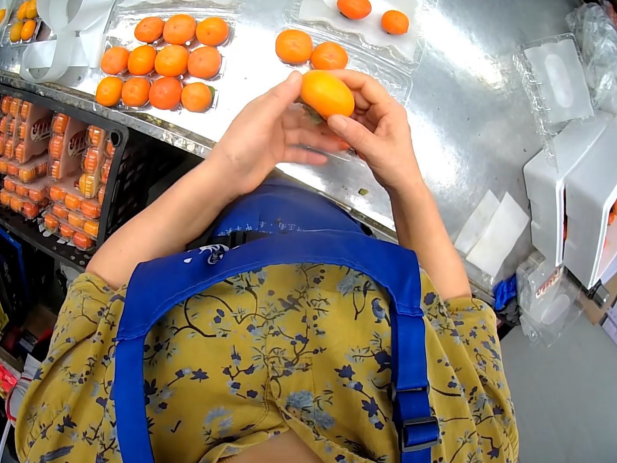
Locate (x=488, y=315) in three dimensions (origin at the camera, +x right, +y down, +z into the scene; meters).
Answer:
(0.219, 0.097, 0.259)

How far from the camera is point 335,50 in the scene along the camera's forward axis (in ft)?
1.01

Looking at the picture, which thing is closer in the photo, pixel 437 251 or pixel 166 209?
pixel 166 209

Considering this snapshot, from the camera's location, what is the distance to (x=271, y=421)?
0.13m

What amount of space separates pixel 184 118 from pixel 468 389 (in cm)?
50.1

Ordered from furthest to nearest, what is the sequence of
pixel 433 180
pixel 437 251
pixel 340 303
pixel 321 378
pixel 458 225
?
1. pixel 458 225
2. pixel 433 180
3. pixel 437 251
4. pixel 340 303
5. pixel 321 378

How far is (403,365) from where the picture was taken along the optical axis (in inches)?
5.80

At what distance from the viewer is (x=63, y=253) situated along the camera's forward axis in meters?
0.40

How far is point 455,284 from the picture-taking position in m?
0.28

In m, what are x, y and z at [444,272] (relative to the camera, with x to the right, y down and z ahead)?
(0.159, 0.046, 0.281)

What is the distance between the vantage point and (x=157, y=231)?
218 millimetres

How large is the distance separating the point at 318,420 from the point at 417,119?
1.485 ft

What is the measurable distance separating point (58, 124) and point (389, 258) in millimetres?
595

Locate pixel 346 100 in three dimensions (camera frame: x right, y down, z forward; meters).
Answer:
(0.032, -0.107, 0.199)

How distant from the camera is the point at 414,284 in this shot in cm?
19.4

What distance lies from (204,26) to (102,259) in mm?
335

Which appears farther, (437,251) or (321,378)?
(437,251)

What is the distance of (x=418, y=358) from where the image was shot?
152 mm

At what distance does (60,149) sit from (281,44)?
1.533 feet

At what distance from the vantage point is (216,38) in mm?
297

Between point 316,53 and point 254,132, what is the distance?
21.6cm

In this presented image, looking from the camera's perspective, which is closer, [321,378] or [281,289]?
[321,378]

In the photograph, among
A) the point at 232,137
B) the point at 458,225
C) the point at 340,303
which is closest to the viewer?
the point at 340,303
